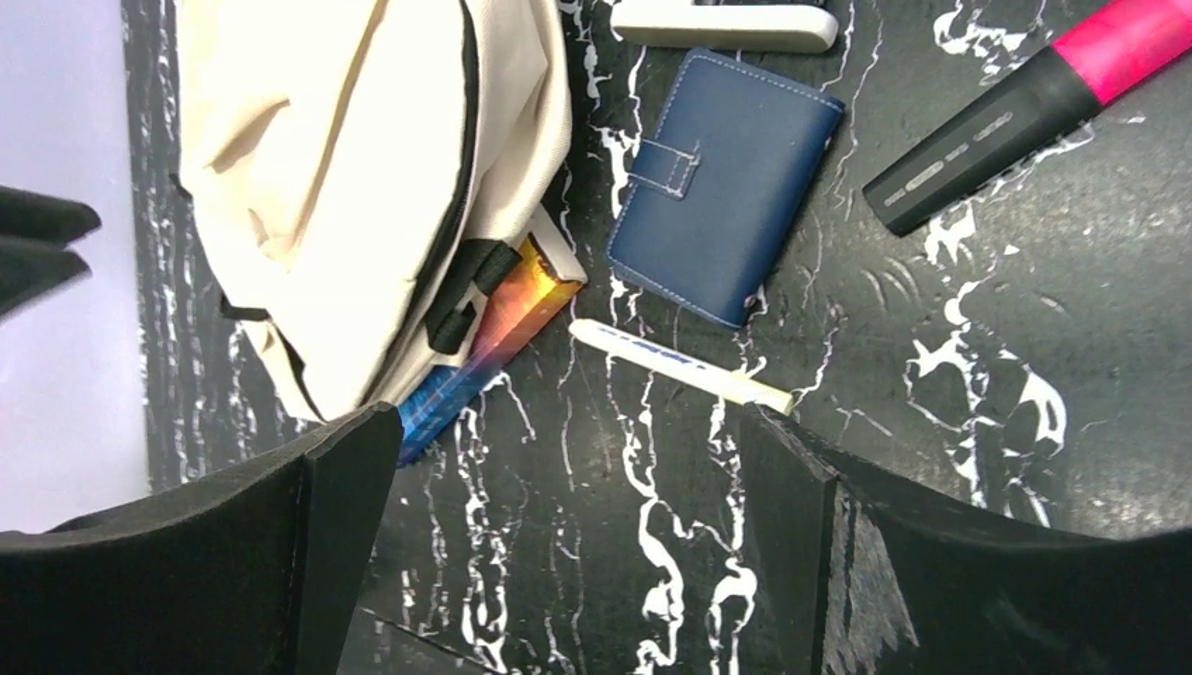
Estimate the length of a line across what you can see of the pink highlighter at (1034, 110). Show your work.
Real size ≈ 2.7 cm
Opposite edges: (1010, 75), (1055, 140)
Apparent size = √((1055 - 1010)² + (140 - 75)²) = 79 px
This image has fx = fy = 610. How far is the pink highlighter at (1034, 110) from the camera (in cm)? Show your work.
Distance = focal length × real size / apparent size = 610 × 2.7 / 79 = 20.8 cm
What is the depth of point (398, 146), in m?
0.318
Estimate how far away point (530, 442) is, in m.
0.365
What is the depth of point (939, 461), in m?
0.238
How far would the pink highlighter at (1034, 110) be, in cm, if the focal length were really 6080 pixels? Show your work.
Distance = focal length × real size / apparent size = 6080 × 2.7 / 79 = 207.8 cm
